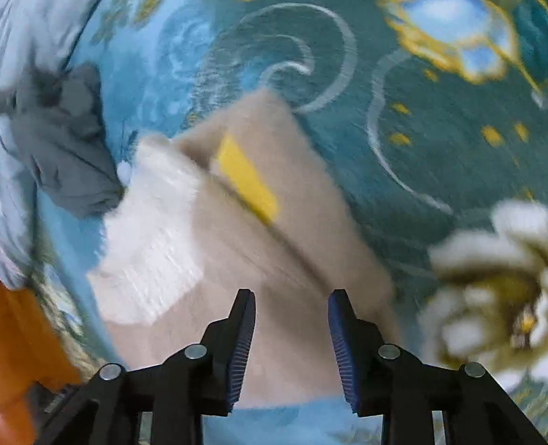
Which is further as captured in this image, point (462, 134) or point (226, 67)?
point (226, 67)

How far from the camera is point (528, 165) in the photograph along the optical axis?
0.395 ft

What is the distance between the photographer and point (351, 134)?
177mm

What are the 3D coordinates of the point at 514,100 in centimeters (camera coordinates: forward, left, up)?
(11.6, -14.3, 7.3)

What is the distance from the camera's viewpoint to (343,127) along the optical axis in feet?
0.586

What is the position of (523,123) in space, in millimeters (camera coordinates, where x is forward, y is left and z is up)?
(116, -148, 59)

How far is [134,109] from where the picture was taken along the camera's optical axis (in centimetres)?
26.8

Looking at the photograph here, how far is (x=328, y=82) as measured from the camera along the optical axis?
6.95 inches

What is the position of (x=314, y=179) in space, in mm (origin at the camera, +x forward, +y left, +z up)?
(188, -27, 28)

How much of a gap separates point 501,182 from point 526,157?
0.024 metres

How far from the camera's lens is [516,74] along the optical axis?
109 millimetres

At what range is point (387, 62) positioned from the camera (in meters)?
0.154

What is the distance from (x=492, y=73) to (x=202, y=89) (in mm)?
222

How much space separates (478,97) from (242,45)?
0.176 metres

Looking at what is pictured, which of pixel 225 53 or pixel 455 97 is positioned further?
pixel 225 53

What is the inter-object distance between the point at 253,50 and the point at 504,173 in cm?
19.9

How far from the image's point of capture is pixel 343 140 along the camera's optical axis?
180 mm

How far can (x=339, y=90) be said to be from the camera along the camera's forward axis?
174mm

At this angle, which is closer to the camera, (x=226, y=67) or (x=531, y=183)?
(x=531, y=183)

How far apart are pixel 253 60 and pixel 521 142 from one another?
0.648 feet

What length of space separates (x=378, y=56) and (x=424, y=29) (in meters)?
0.037
